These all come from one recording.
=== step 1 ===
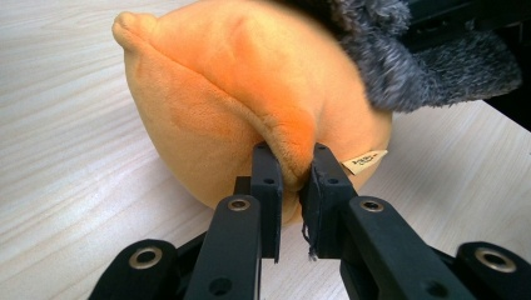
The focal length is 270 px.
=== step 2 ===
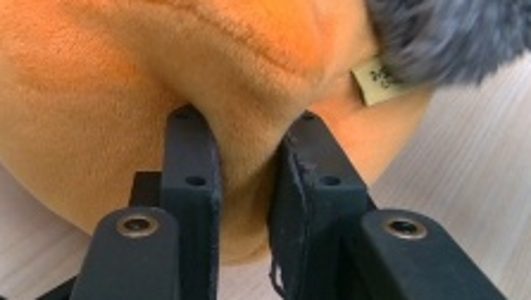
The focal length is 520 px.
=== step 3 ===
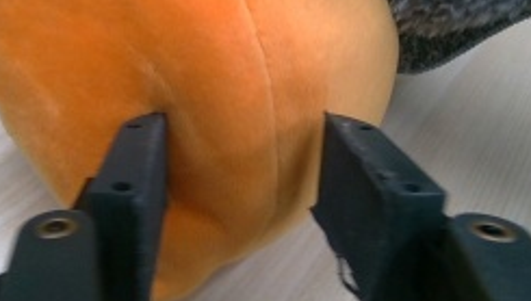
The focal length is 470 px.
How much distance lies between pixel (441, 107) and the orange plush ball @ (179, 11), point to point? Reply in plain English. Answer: Around 182 millimetres, point to point.
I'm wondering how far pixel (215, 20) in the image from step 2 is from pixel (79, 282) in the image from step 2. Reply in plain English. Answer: I'd say 45 millimetres.
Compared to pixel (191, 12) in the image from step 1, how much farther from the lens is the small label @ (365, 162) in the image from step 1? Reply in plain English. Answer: The small label @ (365, 162) in the image from step 1 is 25 millimetres farther back.
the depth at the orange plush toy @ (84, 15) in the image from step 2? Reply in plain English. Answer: Its depth is about 90 millimetres.
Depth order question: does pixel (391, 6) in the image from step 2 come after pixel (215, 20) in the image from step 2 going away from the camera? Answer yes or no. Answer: yes
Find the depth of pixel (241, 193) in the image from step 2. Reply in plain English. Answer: Estimated at 96 millimetres.
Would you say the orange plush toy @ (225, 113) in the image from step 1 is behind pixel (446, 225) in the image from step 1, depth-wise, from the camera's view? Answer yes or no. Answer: no
